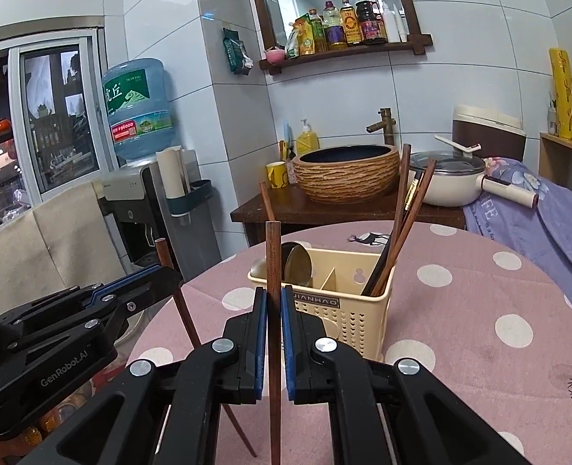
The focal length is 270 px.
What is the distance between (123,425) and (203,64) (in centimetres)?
104.8

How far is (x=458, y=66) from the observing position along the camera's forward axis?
2.507 feet

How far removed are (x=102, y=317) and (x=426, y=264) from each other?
52.7 cm

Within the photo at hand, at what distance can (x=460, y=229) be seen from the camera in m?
0.62

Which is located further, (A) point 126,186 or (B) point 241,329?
(A) point 126,186

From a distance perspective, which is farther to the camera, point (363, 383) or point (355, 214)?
point (355, 214)

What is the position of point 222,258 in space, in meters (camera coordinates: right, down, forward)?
(-0.293, 0.120, 1.210)

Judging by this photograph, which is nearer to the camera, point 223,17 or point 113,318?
point 113,318

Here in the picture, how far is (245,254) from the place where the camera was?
0.66m

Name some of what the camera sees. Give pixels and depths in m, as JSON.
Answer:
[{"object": "cream utensil caddy", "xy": [362, 310], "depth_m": 0.220}]

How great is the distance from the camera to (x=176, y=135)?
3.236 feet

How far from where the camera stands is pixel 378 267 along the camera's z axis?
0.839 feet

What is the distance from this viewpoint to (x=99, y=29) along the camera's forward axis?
0.74 m

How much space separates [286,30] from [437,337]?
1.32 m

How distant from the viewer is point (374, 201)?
2.723ft

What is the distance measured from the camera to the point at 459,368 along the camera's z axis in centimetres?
25.7

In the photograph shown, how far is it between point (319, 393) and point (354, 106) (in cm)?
117.8

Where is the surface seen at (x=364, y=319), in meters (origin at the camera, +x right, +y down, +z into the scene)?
(0.070, 0.078, 0.224)
